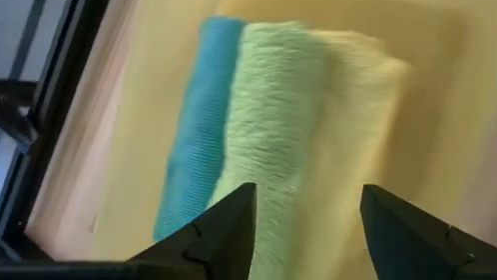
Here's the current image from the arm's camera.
forward distance from the fingertips along the gripper's axis to the green towel located at (274, 111) - 5.8 centimetres
vertical aim offset for the yellow towel located at (364, 111), gripper frame - 1.6 centimetres up
planar TCP move to the green towel located at (274, 111) - 1.6 centimetres left, 1.7 centimetres up
the teal towel located at (196, 132) L/R of the fingertips - left
left or right from the jaws to the yellow towel located at (364, 111) - right
